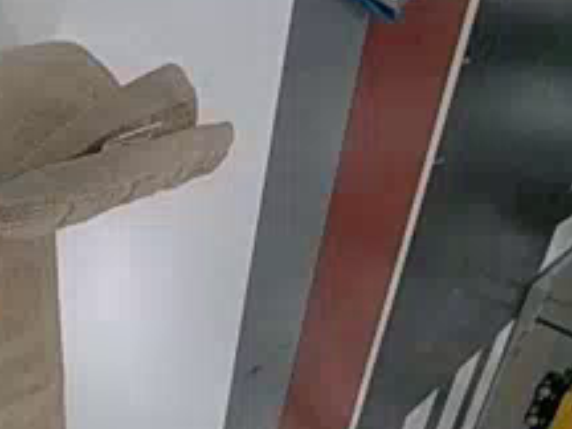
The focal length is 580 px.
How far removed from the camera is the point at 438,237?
3665mm

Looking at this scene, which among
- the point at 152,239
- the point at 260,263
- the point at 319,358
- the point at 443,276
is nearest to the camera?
the point at 152,239

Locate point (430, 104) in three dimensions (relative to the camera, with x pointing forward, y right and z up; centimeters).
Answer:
(292.3, 67.6, 53.0)

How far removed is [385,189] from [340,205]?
0.32 meters

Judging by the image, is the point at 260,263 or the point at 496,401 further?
the point at 496,401

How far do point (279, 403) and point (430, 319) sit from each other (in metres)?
1.43

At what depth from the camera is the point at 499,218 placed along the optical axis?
14.959 feet

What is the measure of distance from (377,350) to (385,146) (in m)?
1.34

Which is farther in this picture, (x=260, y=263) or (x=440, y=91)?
(x=440, y=91)

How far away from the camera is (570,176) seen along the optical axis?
5867 millimetres

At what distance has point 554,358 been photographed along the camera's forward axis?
8960 mm

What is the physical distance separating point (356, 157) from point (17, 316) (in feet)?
7.97

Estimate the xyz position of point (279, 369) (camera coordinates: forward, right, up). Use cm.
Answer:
(304.0, -4.6, -81.0)

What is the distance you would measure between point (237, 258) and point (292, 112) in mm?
1758

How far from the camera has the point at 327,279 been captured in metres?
3.00

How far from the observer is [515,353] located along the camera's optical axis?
6687mm

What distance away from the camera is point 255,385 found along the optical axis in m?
2.92

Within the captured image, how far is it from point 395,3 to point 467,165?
179.3cm

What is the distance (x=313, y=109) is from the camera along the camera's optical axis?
235.5 centimetres

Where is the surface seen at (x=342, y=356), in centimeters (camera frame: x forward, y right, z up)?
(339.5, 30.9, -81.2)

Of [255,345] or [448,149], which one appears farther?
[448,149]

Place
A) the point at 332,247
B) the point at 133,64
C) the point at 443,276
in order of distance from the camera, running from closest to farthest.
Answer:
the point at 133,64 → the point at 332,247 → the point at 443,276

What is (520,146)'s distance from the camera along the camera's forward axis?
4.32 meters
